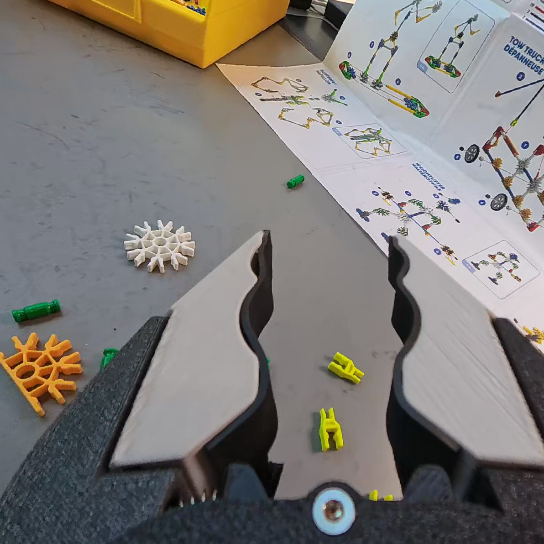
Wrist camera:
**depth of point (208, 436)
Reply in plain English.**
Looking through the camera, point (208, 436) is about 6.8 centimetres away.

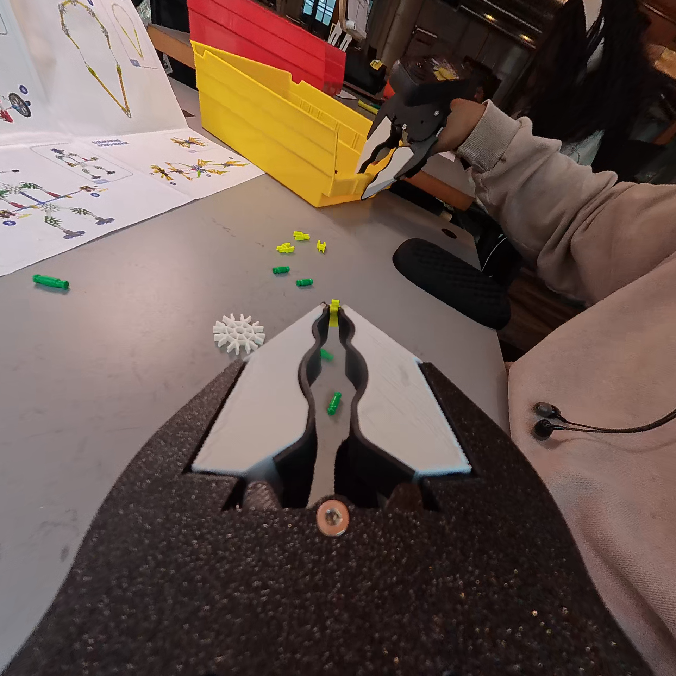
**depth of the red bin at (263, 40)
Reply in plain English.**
Looking through the camera, the red bin at (263, 40) is about 54.7 centimetres away.

